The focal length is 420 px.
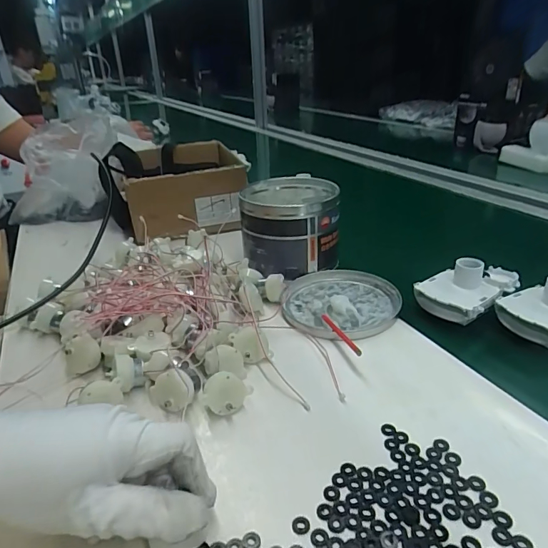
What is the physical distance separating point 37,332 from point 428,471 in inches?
15.67

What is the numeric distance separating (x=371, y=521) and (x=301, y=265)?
304 millimetres

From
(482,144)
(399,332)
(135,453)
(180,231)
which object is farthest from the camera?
(482,144)

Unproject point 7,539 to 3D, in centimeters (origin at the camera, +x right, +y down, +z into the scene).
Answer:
(-15.8, 15.8, 25.2)

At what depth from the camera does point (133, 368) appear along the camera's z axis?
14.37 inches

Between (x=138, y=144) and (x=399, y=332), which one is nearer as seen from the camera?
(x=399, y=332)

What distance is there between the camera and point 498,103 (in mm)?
1083

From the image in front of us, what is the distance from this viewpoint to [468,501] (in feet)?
0.871

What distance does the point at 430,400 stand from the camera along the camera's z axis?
1.132 ft

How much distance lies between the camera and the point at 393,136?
1.805 meters

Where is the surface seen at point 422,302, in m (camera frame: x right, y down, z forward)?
(0.159, 0.031, 0.453)

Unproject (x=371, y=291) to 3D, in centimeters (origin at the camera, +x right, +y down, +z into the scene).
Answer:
(11.4, 2.0, 49.7)

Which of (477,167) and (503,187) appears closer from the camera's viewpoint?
(503,187)

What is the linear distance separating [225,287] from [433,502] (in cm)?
29.2

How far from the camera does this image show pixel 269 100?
2.259 meters

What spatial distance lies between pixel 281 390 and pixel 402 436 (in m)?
0.102

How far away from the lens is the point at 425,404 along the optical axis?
1.121 ft

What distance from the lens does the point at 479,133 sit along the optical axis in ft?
3.720

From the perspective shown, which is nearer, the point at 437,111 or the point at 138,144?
the point at 138,144

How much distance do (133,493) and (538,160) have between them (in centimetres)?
107.5

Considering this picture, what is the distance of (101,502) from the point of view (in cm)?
21.6

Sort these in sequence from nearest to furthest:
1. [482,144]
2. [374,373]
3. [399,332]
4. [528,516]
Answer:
1. [528,516]
2. [374,373]
3. [399,332]
4. [482,144]

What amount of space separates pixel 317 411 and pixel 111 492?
6.63 inches
